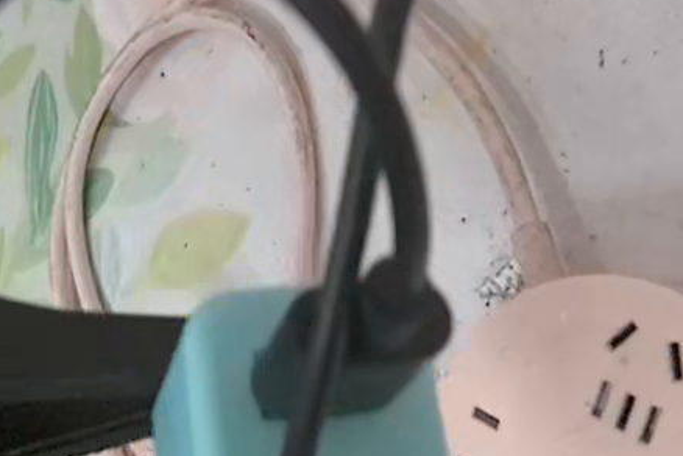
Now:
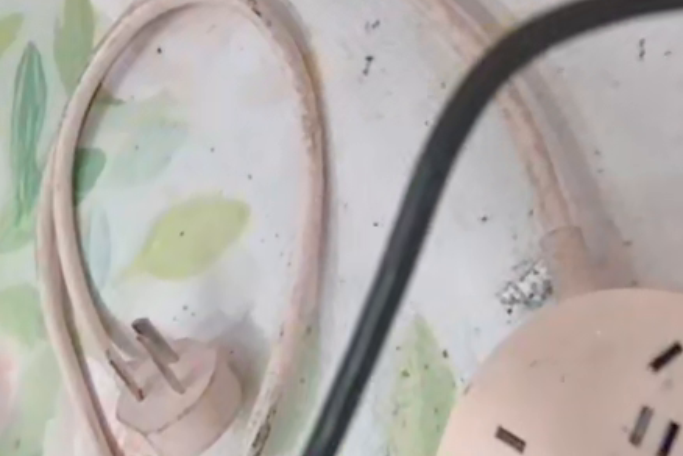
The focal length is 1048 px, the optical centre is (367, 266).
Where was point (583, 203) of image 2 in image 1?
[551, 201]
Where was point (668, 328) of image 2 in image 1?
[623, 309]
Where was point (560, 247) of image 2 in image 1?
[529, 241]
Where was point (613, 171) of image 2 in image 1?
[578, 171]
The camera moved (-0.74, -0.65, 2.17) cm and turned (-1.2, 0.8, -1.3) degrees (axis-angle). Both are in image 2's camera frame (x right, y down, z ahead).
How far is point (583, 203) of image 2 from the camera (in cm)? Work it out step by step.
Same point in image 1: (551, 201)
Lens distortion: small
Corrected for the turn = (551, 201) rotated by (1.2, -0.8, 1.3) degrees = (538, 183)
Parallax in x = 538 - 583 = -45 px
Pixels from centre = 538 - 367 = 171 px
Depth = (focal length * move right - pixels from centre * move ahead) / parallax = (1048 * (-0.74) - 171 * 2.17) / (-45) = (-775.52 - 371.07) / (-45) = -1146.59 / (-45) = 25.5 cm
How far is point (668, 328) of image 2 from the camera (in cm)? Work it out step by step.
Same point in image 1: (623, 309)
Lens distortion: small
Corrected for the turn = (623, 309) rotated by (1.2, -0.8, 1.3) degrees = (607, 293)
Parallax in x = 607 - 668 = -61 px
Pixels from centre = 607 - 367 = 240 px
Depth = (focal length * move right - pixels from centre * move ahead) / parallax = (1048 * (-0.74) - 240 * 2.17) / (-61) = (-775.52 - 520.8) / (-61) = -1296.32 / (-61) = 21.3 cm
